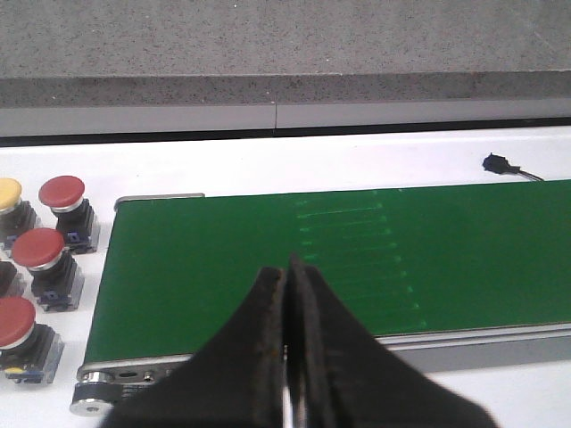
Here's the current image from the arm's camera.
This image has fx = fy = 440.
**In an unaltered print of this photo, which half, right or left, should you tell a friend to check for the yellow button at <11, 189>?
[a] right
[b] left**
[b] left

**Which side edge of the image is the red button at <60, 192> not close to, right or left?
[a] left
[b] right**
[b] right

